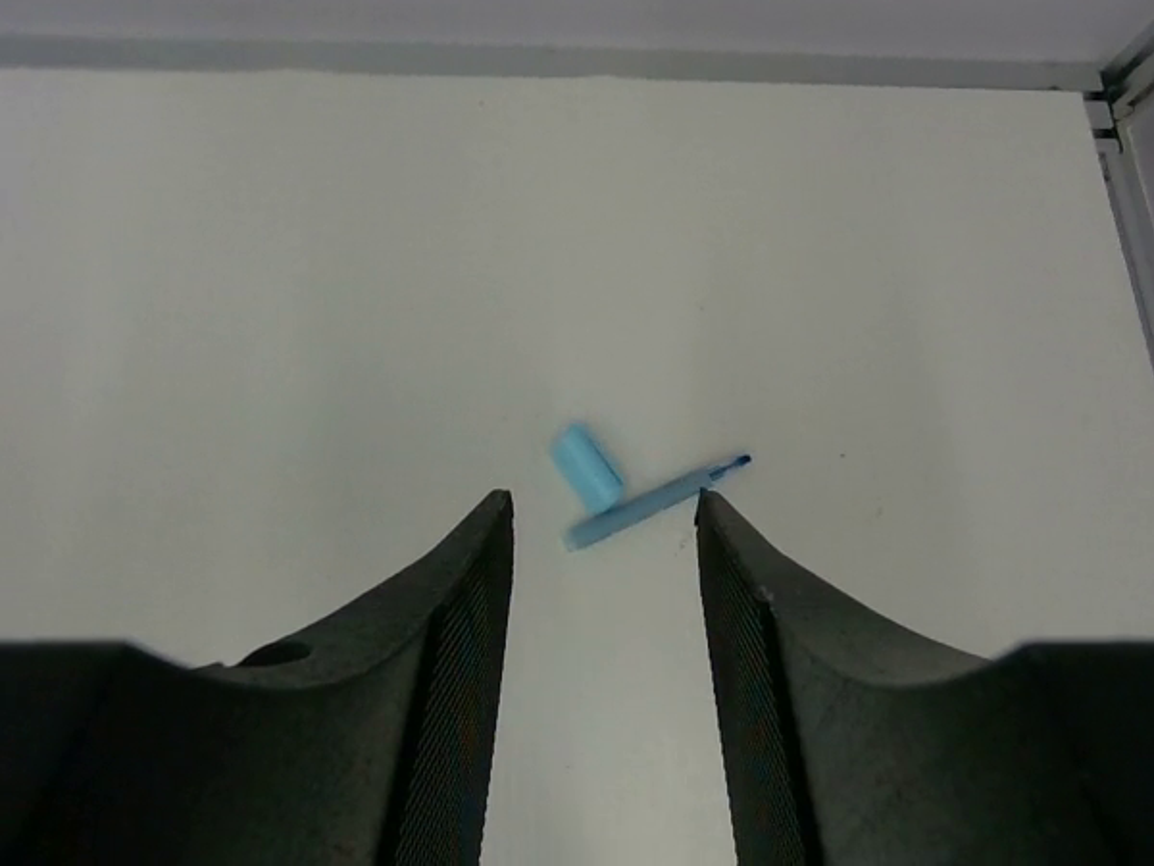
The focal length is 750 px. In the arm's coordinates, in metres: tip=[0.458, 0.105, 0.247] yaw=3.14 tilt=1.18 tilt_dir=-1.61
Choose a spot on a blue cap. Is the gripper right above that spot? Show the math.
Blue cap: pixel (579, 457)
Spot straight below the gripper: (562, 596)
Error right in the picture ≈ 0.007 m
Error up in the picture ≈ 0.065 m
Picture right, in the arm's axes = (cos(yaw), sin(yaw)) = (cos(3.14), sin(3.14)) = (-1.000, 0.002)
Picture up, in the arm's axes = (-sin(yaw), cos(yaw)) = (-0.002, -1.000)
Move = error right × picture right + error up × picture up = 0.007 × (-1.000, 0.002) + 0.065 × (-0.002, -1.000) = (-0.007, -0.065) m
Target = tip + move = (0.458, 0.105) + (-0.007, -0.065) = (0.451, 0.040) m
Distance to move = √((-0.007)² + (-0.065)²) = 0.065 m
Lined up (within 0.02 m)? 0.065 ≥ 0.02, so no
